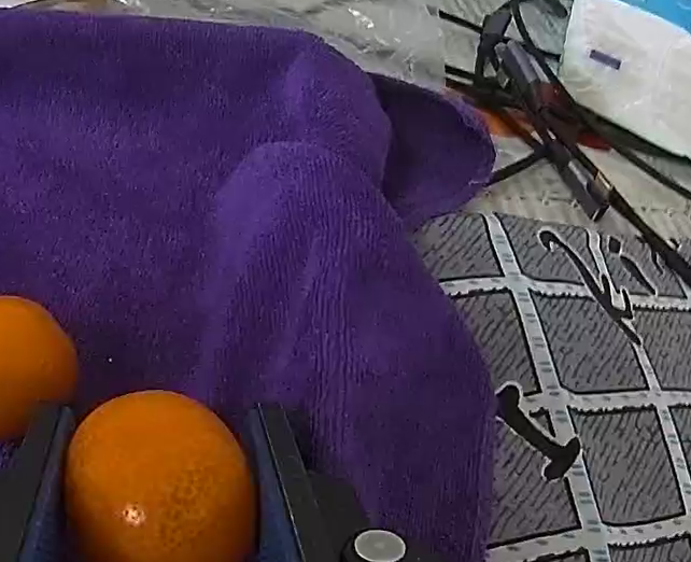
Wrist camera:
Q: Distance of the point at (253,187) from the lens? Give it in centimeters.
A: Depth: 17.7 cm.
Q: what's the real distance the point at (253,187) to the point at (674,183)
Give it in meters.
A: Best guess: 0.194 m.
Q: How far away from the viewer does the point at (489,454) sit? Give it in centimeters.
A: Approximately 15.4 cm.
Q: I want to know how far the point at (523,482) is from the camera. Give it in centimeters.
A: I'd say 15.4 cm.
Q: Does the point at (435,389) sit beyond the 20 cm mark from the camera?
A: no
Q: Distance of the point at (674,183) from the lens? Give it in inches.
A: Its depth is about 10.4 in.
